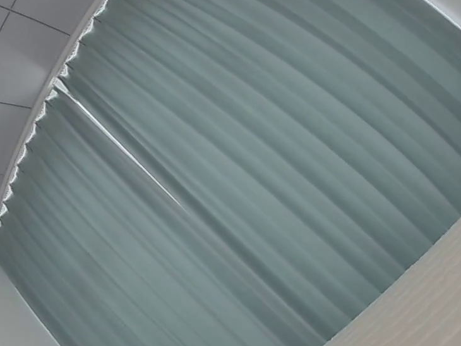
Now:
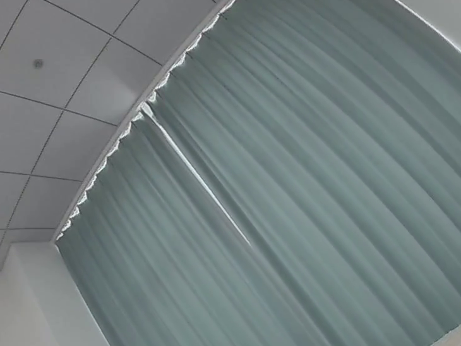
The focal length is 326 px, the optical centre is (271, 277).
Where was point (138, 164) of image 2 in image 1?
[57, 146]
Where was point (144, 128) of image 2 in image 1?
[60, 106]
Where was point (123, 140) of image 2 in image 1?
[40, 123]
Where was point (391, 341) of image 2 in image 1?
[349, 287]
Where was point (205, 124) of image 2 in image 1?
[121, 89]
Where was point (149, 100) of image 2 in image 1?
[61, 75]
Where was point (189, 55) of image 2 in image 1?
[98, 20]
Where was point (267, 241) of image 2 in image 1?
[201, 202]
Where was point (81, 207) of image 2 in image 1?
[8, 202]
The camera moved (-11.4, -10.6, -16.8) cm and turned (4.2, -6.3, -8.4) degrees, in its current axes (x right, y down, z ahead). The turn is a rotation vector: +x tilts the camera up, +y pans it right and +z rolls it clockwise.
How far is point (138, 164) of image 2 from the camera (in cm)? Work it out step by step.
Match in image 1: (57, 146)
Lens distortion: too large to triangulate
Depth ≈ 237.6 cm
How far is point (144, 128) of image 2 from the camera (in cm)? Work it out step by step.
Match in image 1: (60, 106)
Lens distortion: too large to triangulate
Depth ≈ 232.1 cm
